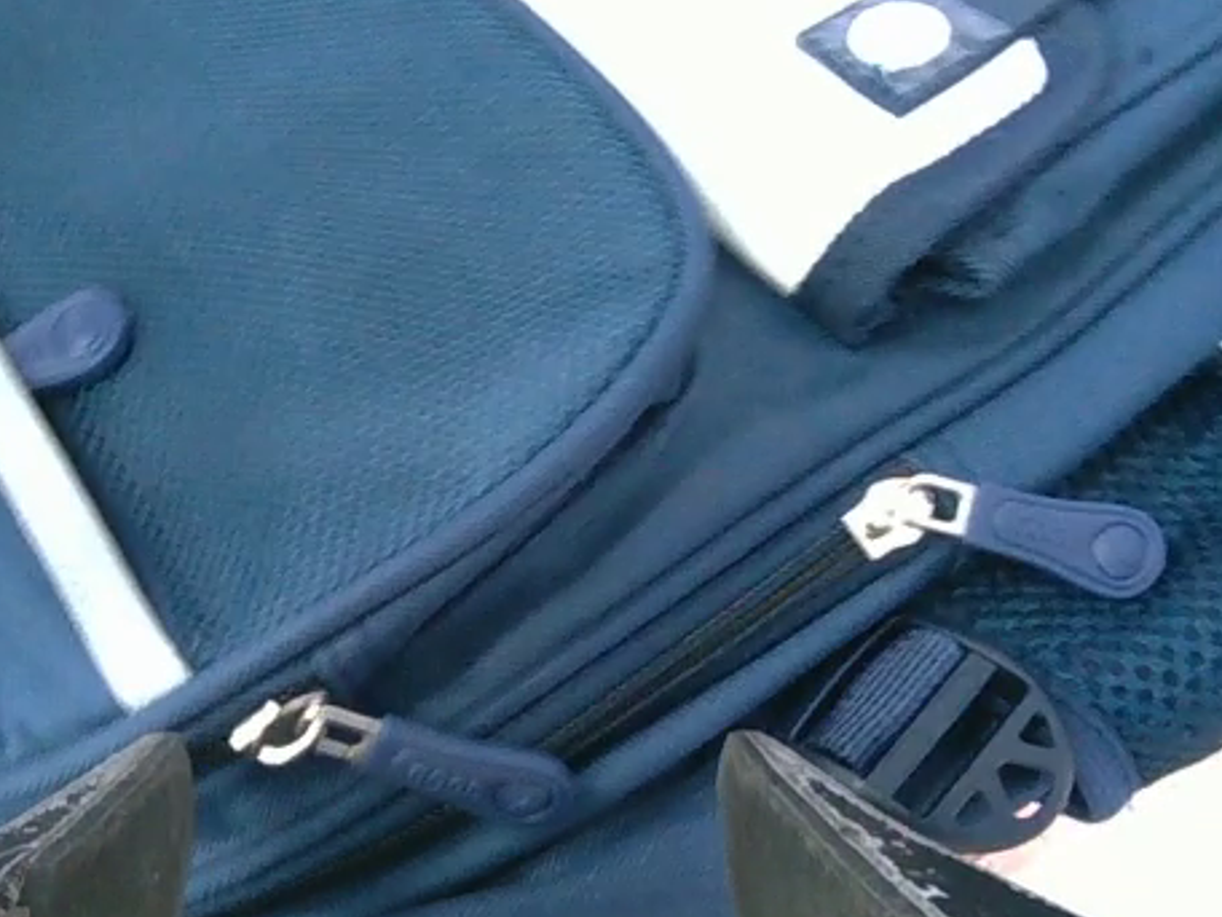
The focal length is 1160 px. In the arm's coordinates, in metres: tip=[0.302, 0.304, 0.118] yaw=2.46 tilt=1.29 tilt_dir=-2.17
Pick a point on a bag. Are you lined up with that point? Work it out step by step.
Bag: at (435, 376)
Spot straight below the gripper: (473, 779)
Gap right in the picture ≈ 0.000 m
Gap up in the picture ≈ 0.052 m
Picture right, in the arm's axes = (cos(yaw), sin(yaw)) = (cos(2.46), sin(2.46)) = (-0.777, 0.630)
Picture up, in the arm's axes = (-sin(yaw), cos(yaw)) = (-0.630, -0.777)
Move = gap right * picture right + gap up * picture up = 0.000 * (-0.777, 0.630) + 0.052 * (-0.630, -0.777) = (-0.033, -0.040) m
Target = tip + move = (0.302, 0.304) + (-0.033, -0.040) = (0.269, 0.264) m
Distance to move = sqrt((-0.033)^2 + (-0.040)^2) = 0.052 m
Lined up (within 0.02 m)? 0.052 >= 0.02, so no
